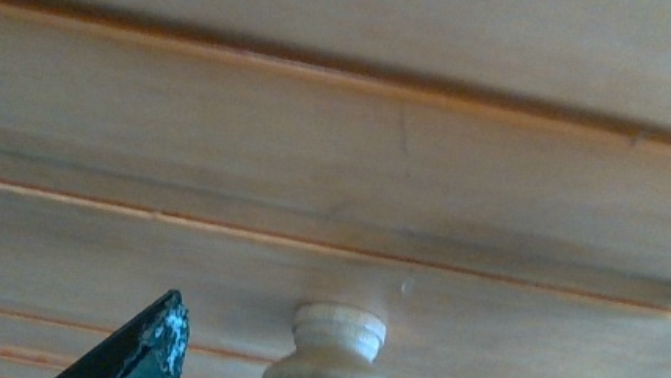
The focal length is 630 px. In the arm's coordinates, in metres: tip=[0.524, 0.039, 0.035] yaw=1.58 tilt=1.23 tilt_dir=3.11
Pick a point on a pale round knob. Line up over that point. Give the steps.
Pale round knob: pixel (328, 367)
Going straight down, the gripper lands at: (430, 302)
Offset right in the image ≈ -0.015 m
Offset up in the image ≈ -0.006 m
Image right, in the arm's axes = (cos(yaw), sin(yaw)) = (cos(1.58), sin(1.58)) = (-0.009, 1.000)
Image up, in the arm's axes = (-sin(yaw), cos(yaw)) = (-1.000, -0.009)
Move = offset right * image right + offset up * image up = -0.015 * (-0.009, 1.000) + (-0.006) * (-1.000, -0.009) = (0.006, -0.015) m
Goal = tip + move = (0.524, 0.039) + (0.006, -0.015) = (0.530, 0.024) m
Distance to move = sqrt(0.006^2 + (-0.015)^2) = 0.016 m
Lined up before moving (within 0.02 m)? 0.016 < 0.02, so yes
